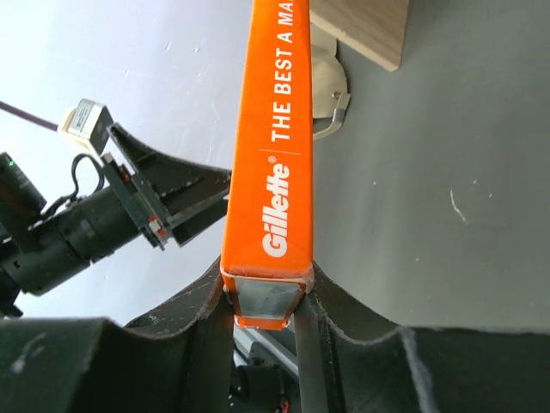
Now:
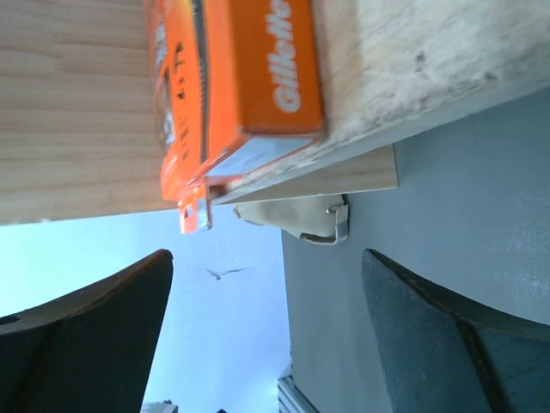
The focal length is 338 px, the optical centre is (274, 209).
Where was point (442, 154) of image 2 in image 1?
[442, 30]
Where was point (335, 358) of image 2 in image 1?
hidden
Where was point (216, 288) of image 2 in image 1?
hidden
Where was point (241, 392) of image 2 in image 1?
hidden
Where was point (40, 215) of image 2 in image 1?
out of view
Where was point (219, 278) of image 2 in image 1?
hidden
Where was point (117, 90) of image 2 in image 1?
out of view
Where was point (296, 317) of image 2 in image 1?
hidden
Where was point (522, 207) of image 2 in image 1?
[495, 45]
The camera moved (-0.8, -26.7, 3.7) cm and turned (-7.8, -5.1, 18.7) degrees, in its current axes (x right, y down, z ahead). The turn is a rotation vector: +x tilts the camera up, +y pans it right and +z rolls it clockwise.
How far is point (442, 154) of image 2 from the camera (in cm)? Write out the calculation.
Same point in image 1: (442, 30)
Lens distortion: small
Without the rotation = (442, 30) rotated by (7.8, 5.1, -18.7) degrees = (415, -102)
Disparity in y = -102 − 154 = -256 px
Pixels from centre = -102 − 209 = -311 px
Depth = (focal length × move down − pixels from centre × move ahead) / disparity = (338 × (-26.7) − (-311) × 3.7) / (-256) = (-9024.6 − (-1150.7)) / (-256) = -7873.9 / (-256) = 30.8 cm
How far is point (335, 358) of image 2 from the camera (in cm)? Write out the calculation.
Same point in image 1: hidden, so can't triangulate
Depth by eye ≈ 51.1 cm
